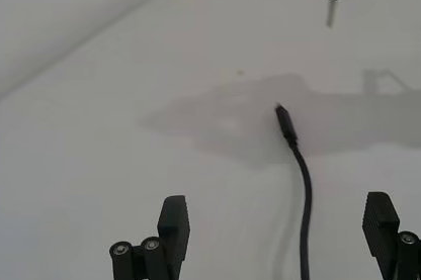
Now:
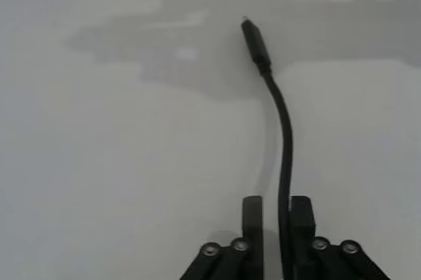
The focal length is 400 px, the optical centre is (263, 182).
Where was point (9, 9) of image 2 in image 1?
[97, 94]
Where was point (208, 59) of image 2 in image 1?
[247, 136]
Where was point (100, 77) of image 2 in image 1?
[163, 147]
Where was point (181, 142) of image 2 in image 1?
[223, 199]
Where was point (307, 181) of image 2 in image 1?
[319, 232]
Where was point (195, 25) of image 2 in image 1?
[238, 110]
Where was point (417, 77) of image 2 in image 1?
[410, 155]
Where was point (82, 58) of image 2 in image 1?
[150, 132]
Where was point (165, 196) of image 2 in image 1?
[209, 240]
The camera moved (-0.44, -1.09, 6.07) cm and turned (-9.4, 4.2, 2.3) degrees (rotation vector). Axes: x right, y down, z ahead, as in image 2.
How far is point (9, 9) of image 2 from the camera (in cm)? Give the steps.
Same point in image 1: (97, 94)
Lens distortion: small
With the camera's turn undone = (97, 94) rotated by (9.4, -4.2, -2.3) degrees = (47, 25)
Shift in x = 47 - 9 = 38 px
Pixels from centre = 47 - 263 = -216 px
Depth = (focal length × move right - pixels from centre × move ahead) / shift = (400 × (-0.44) - (-216) × 6.07) / 38 = (-176 - (-1311.12)) / 38 = 1135.12 / 38 = 29.9 cm
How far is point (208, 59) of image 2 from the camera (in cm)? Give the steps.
Same point in image 1: (247, 136)
Lens distortion: small
With the camera's turn undone = (247, 136) rotated by (9.4, -4.2, -2.3) degrees = (213, 68)
Shift in y = 68 - 59 = 9 px, too small to triangulate
Depth ≈ 25.1 cm
